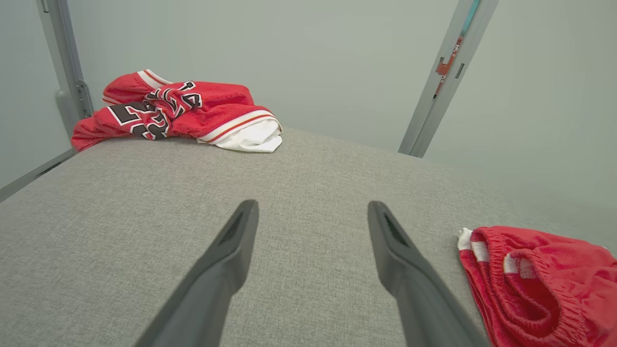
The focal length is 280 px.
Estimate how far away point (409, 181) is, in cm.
38.6
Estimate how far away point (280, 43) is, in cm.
67.6
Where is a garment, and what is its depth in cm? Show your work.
Pixel: (160, 109)
Endpoints: (99, 110), (269, 111)
Span in pixels = √((269 - 99)² + (111 - 110)²) = 170 px
Physical span ≈ 22.6 cm
Distance from the camera = focal length × physical span / span in pixels = 280 × 22.6 / 170 = 37.2 cm
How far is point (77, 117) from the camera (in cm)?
74.5
